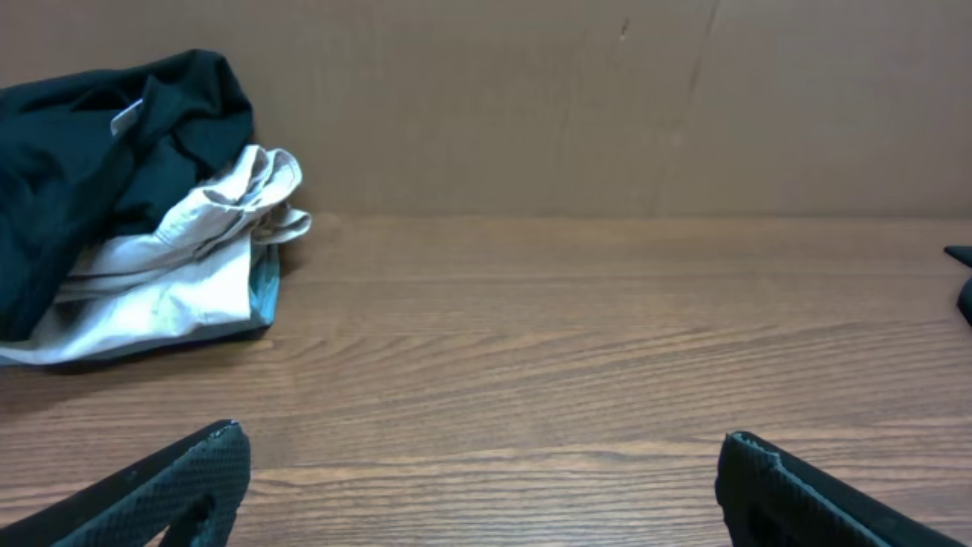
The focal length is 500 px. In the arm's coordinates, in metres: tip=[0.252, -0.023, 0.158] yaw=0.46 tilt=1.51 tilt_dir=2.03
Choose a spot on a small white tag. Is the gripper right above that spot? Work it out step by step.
Small white tag: pixel (123, 120)
Spot straight below the gripper: below the image
Offset right in the image ≈ -0.244 m
Offset up in the image ≈ 0.267 m
Image right, in the arm's axes = (cos(yaw), sin(yaw)) = (cos(0.46), sin(0.46)) = (0.896, 0.444)
Image up, in the arm's axes = (-sin(yaw), cos(yaw)) = (-0.444, 0.896)
Move = offset right * image right + offset up * image up = -0.244 * (0.896, 0.444) + 0.267 * (-0.444, 0.896) = (-0.337, 0.131) m
New position = tip + move = (0.252, -0.023) + (-0.337, 0.131) = (-0.085, 0.108) m
Length of the move = sqrt((-0.337)^2 + 0.131^2) = 0.362 m
Lined up (within 0.02 m)? 0.362 >= 0.02, so no
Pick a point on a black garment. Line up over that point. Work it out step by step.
Black garment: pixel (93, 184)
Spot straight below the gripper: below the image
Offset right in the image ≈ -0.229 m
Offset up in the image ≈ 0.207 m
Image right, in the arm's axes = (cos(yaw), sin(yaw)) = (cos(0.46), sin(0.46)) = (0.896, 0.444)
Image up, in the arm's axes = (-sin(yaw), cos(yaw)) = (-0.444, 0.896)
Move = offset right * image right + offset up * image up = -0.229 * (0.896, 0.444) + 0.207 * (-0.444, 0.896) = (-0.297, 0.084) m
New position = tip + move = (0.252, -0.023) + (-0.297, 0.084) = (-0.045, 0.061) m
Length of the move = sqrt((-0.297)^2 + 0.084^2) = 0.309 m
Lined up already (within 0.02 m)? 0.309 >= 0.02, so no
